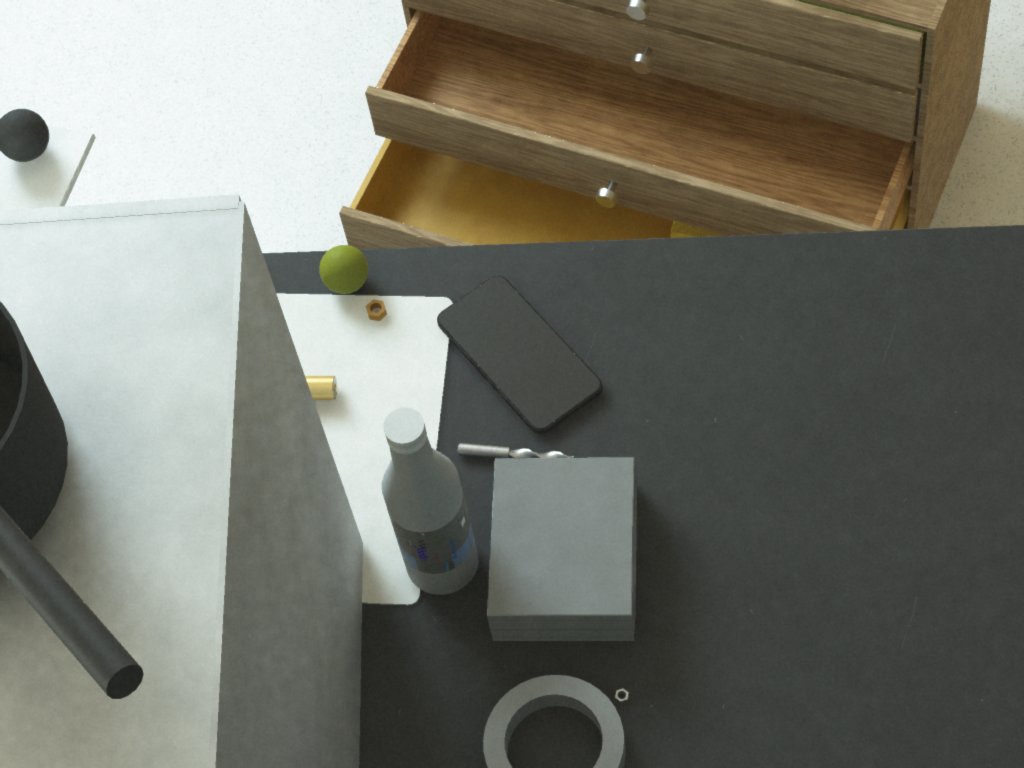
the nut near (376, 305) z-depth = 1.97 metres.
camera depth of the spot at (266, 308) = 1.49 metres.
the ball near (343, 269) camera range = 1.95 metres.
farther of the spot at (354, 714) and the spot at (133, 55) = The spot at (133, 55).
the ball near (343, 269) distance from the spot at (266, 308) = 0.47 metres.
